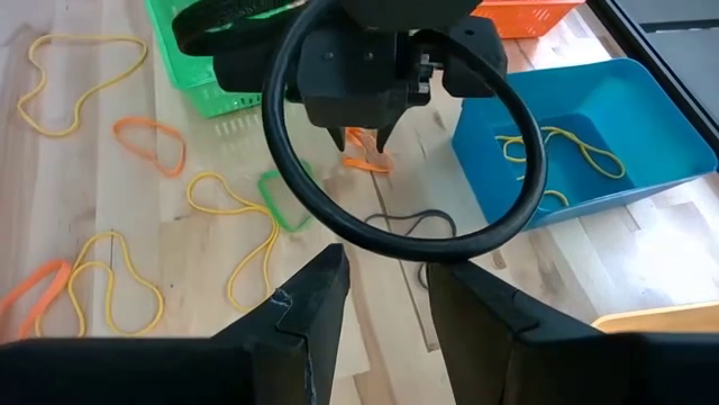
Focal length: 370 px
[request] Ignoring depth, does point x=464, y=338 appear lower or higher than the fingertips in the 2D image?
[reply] Lower
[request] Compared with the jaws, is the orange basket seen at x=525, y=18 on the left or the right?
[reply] Right
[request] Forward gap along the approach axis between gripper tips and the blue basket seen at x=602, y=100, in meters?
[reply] 0.283 m
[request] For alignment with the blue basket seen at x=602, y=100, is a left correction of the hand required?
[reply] No
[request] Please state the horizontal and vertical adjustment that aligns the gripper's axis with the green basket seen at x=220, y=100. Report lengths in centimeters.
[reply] 12.8 cm to the left, 2.5 cm up
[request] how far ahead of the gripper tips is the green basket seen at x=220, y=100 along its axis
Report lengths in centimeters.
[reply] 22.6 cm
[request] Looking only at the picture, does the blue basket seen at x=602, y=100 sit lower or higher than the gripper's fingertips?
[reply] Higher
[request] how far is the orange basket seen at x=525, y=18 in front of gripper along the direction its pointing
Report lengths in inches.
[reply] 13.6 in
